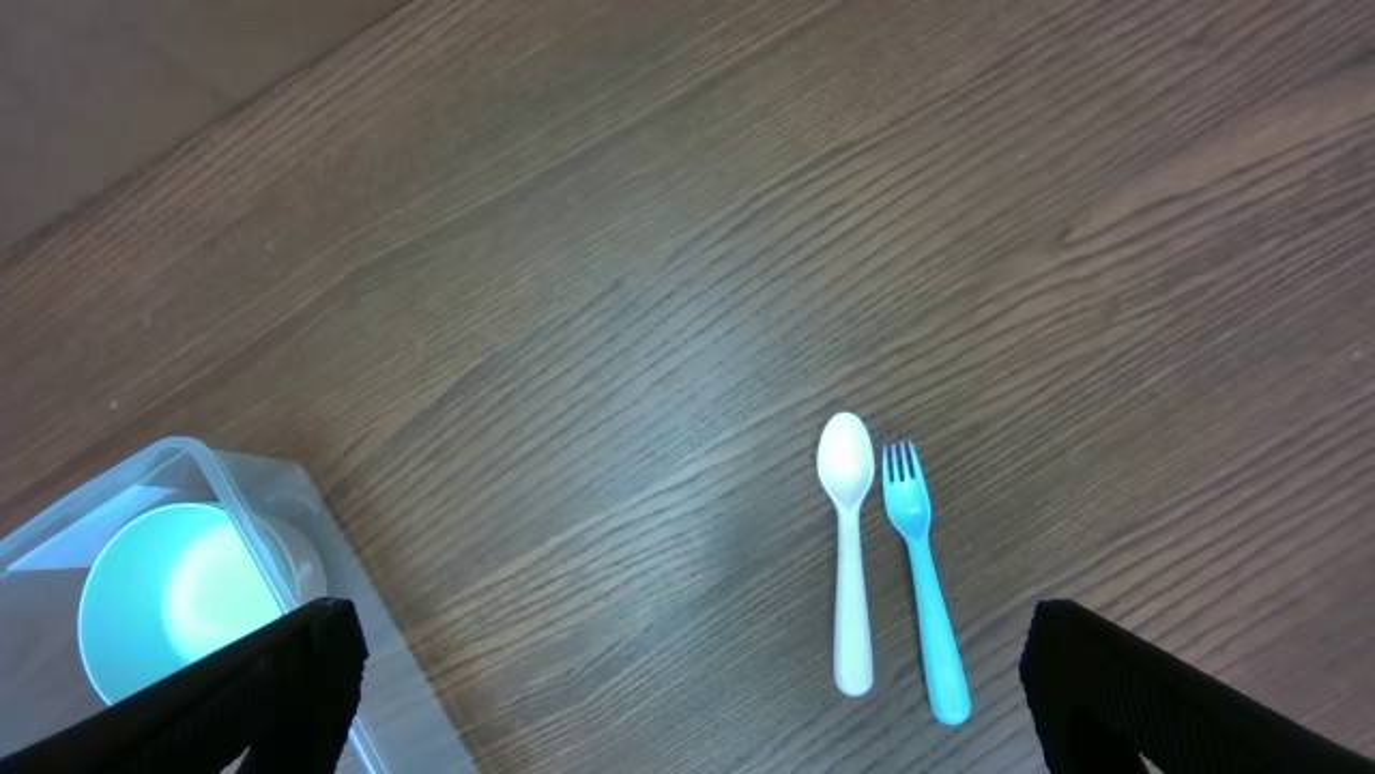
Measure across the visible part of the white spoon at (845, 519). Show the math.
Actual size ~ 15.8 cm
Opposite edges: (845, 413), (845, 693)
Size in the image = 693 - 413 = 280 px
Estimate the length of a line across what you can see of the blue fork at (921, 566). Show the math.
Actual size ~ 15.7 cm
Opposite edges: (893, 443), (958, 723)
Size in the image = sqrt((958 - 893)**2 + (723 - 443)**2) = 287 px
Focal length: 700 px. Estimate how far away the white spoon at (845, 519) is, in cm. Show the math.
Distance from the camera = focal length * actual size / size in the image = 700 * 15.8 / 280 = 39.5 cm
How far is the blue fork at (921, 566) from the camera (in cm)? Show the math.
Distance from the camera = focal length * actual size / size in the image = 700 * 15.7 / 287 = 38.3 cm
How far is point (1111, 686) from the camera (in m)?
0.075
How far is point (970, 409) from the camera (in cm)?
41.2
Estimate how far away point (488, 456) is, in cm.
44.0
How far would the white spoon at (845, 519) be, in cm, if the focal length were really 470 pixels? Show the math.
Distance from the camera = focal length * actual size / size in the image = 470 * 15.8 / 280 = 26.5 cm
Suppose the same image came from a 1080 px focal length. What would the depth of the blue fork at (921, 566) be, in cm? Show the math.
Distance from the camera = focal length * actual size / size in the image = 1080 * 15.7 / 287 = 59.1 cm
